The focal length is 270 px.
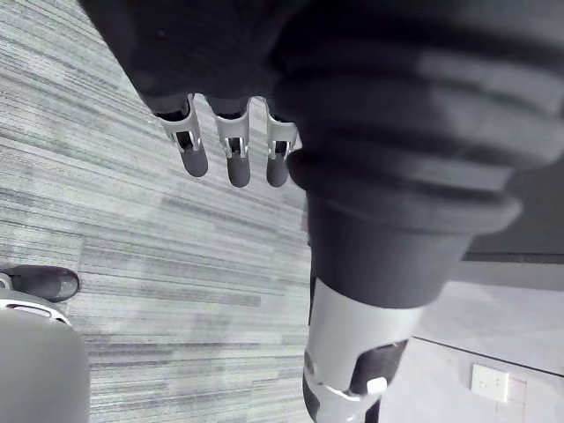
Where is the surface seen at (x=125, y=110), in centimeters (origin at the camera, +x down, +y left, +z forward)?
(-24.2, 36.8, 59.9)

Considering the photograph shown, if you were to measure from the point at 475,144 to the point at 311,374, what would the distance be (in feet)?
0.27

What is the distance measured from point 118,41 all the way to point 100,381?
2.354 ft

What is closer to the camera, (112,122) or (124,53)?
(124,53)

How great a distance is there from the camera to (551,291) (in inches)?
29.91

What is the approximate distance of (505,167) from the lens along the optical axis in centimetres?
5.3

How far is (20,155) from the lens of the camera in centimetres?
49.2

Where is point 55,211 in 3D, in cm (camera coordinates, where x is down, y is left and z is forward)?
(-1.4, 45.9, 52.1)

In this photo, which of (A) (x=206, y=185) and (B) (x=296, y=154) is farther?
(A) (x=206, y=185)

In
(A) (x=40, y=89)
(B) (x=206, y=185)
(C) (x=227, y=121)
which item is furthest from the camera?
(B) (x=206, y=185)

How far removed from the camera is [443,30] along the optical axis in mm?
42

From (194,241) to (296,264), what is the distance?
0.35m

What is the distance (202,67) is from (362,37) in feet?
0.17

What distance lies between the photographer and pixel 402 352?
0.254ft

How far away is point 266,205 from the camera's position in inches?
32.75

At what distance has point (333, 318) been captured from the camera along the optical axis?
0.07m

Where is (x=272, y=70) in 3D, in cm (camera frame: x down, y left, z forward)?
(-3.5, 0.4, 6.3)

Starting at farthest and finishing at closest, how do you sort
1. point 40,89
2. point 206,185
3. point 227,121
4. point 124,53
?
point 206,185 > point 40,89 > point 227,121 > point 124,53

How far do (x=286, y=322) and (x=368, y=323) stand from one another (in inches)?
33.68

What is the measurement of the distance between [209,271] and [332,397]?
2.199ft

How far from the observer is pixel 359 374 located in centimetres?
7.5

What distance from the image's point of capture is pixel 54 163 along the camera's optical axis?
20.52 inches

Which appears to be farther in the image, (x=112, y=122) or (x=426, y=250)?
(x=112, y=122)
